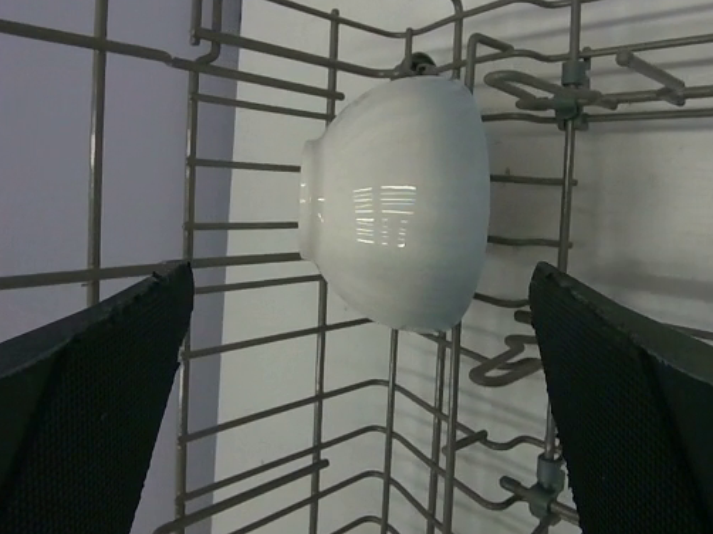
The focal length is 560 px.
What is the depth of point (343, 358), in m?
0.407
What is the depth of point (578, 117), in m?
0.232
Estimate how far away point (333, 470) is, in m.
0.412
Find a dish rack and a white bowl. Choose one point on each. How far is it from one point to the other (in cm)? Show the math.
Dish rack: at (568, 104), depth: about 23.0 cm
White bowl: at (395, 189), depth: about 20.7 cm
Gap in the image plane: about 8.1 cm
Depth gap = 23.0 - 20.7 = 2.3 cm
Straight-line distance = sqrt(gap in the image plane^2 + depth gap^2) = sqrt(8.1^2 + 2.3^2) = 8.4 cm
